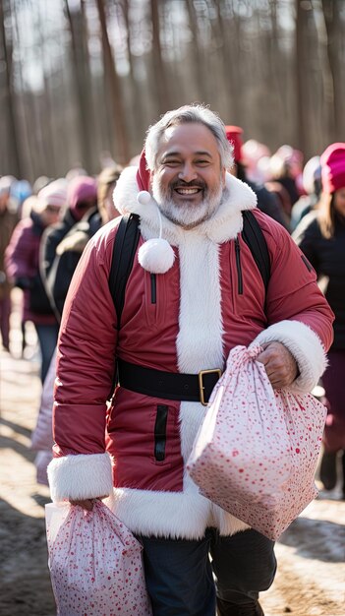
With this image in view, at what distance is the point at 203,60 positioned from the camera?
48688 millimetres

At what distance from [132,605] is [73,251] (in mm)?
3137

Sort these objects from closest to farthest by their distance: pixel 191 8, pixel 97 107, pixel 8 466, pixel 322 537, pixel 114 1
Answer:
1. pixel 322 537
2. pixel 8 466
3. pixel 114 1
4. pixel 191 8
5. pixel 97 107

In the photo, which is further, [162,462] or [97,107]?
[97,107]

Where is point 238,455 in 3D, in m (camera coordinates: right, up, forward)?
(0.20, -0.44, 3.06)

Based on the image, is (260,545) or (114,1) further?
(114,1)

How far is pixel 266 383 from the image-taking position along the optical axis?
325 cm

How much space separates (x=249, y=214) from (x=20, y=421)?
19.6 ft

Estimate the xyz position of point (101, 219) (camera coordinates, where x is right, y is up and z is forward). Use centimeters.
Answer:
(-45, 56, 651)

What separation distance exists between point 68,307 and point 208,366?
53 cm

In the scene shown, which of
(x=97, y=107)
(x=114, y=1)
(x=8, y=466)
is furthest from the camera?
(x=97, y=107)

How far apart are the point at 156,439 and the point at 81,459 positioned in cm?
26

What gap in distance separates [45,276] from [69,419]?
13.5 feet

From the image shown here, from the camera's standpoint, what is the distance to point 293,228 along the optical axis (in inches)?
442

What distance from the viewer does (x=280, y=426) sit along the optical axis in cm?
319

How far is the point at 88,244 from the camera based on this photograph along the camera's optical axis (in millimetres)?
3541

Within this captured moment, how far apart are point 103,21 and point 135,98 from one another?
21.8m

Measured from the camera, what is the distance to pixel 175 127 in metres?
3.47

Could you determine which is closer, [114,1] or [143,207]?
[143,207]

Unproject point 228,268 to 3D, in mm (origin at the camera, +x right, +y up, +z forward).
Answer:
(191, 135, 3477)

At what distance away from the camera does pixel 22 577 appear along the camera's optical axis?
521 cm

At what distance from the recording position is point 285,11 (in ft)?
114

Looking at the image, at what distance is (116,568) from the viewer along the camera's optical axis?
336 cm
